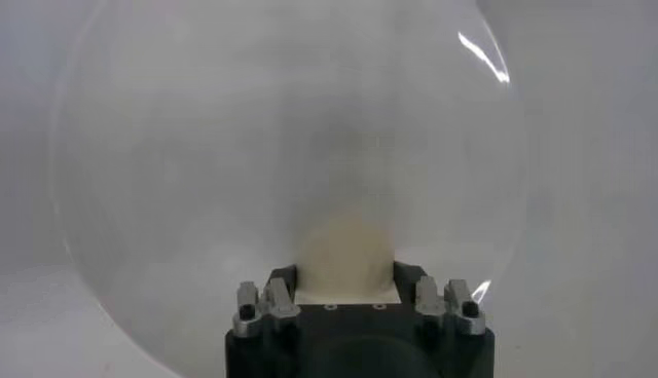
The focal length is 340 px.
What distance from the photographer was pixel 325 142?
0.237 metres

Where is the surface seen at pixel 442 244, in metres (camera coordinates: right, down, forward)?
(0.086, 0.039, 0.263)

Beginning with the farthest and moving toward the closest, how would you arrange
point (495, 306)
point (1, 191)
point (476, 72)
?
1. point (495, 306)
2. point (476, 72)
3. point (1, 191)

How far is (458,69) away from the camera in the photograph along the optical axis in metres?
0.248

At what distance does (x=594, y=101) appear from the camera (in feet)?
0.998

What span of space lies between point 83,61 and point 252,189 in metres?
0.117

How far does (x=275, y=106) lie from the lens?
0.741 ft

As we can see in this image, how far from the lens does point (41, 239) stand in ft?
0.666

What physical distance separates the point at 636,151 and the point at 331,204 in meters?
0.307

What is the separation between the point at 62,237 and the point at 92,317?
2.12 inches

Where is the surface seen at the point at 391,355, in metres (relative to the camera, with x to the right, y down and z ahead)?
(0.023, 0.061, 0.129)

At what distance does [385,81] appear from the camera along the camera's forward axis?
0.799ft

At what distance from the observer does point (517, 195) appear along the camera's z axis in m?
0.265

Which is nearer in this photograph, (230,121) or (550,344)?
(230,121)

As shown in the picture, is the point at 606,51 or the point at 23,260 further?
the point at 606,51

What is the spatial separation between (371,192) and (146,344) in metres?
0.176

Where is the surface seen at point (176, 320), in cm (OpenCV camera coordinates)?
(-9.8, 8.0, 21.3)

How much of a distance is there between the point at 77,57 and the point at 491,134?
10.75 inches

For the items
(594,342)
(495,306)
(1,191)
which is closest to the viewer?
(1,191)

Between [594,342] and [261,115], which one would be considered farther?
[594,342]

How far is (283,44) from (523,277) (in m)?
0.274

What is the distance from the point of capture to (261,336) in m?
0.144

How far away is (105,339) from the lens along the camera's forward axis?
0.215m
